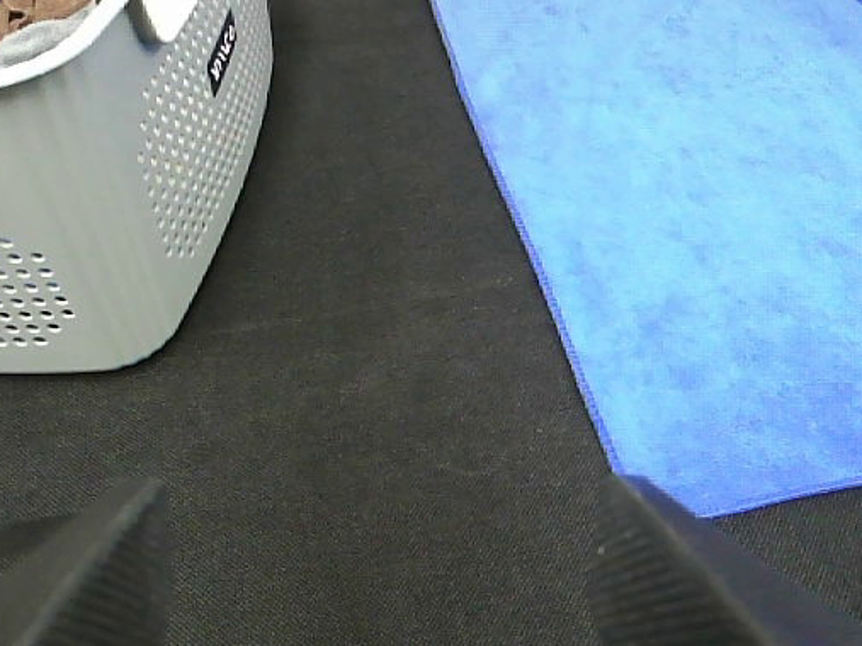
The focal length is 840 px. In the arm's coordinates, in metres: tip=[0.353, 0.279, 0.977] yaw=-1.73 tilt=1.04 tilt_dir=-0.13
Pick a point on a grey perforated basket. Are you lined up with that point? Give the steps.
Grey perforated basket: pixel (94, 201)
Spot straight below the gripper: below the image
Offset right in the image ≈ -0.130 m
Offset up in the image ≈ 0.223 m
Image right, in the arm's axes = (cos(yaw), sin(yaw)) = (cos(-1.73), sin(-1.73)) = (-0.159, -0.987)
Image up, in the arm's axes = (-sin(yaw), cos(yaw)) = (0.987, -0.159)
Move = offset right × image right + offset up × image up = -0.130 × (-0.159, -0.987) + 0.223 × (0.987, -0.159) = (0.241, 0.093) m
New position = tip + move = (0.353, 0.279) + (0.241, 0.093) = (0.594, 0.372) m
Length of the move = √(0.241² + 0.093²) = 0.258 m
Lined up (within 0.02 m)? 0.258 ≥ 0.02, so no
